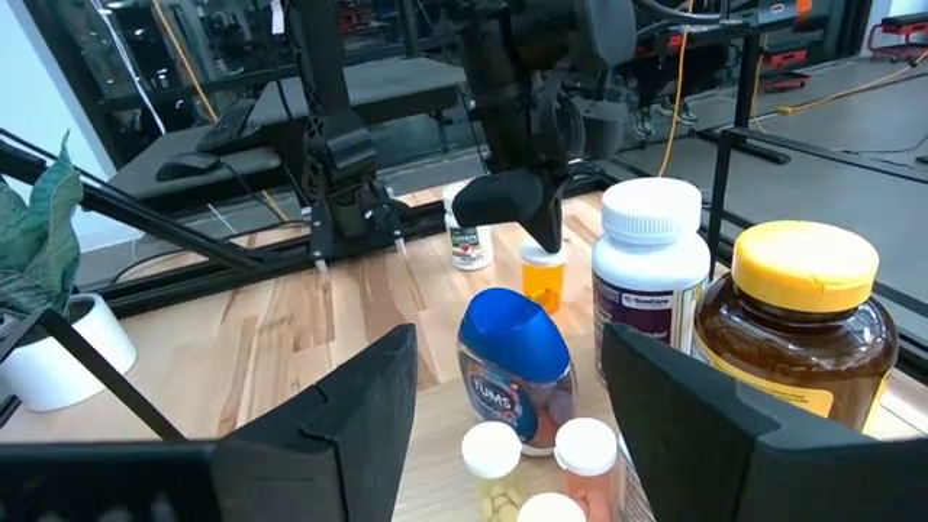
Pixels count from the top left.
Question: Would turning the camera right reduce the error in centring the white bottle at (648, 251)?
Answer: yes

Question: To tow the white cap at (653, 205) toward the nearer side edge of the picture, do you pull it left?
Answer: no

Question: Cropping steadily from the right border, which object starts losing pixels first: the yellow cap at (804, 263) or the white cap at (653, 205)?
Answer: the yellow cap

Question: Suppose the wrist-camera picture is spun 180 degrees. Of the white cap at (653, 205) or the blue-capped bottle at (514, 355), which ends up closer to the image's bottom?
Answer: the white cap

Question: Hauling the yellow cap at (804, 263) over to the blue-capped bottle at (514, 355), which side of the yellow cap at (804, 263) is the trailing side, right or left?
Answer: right

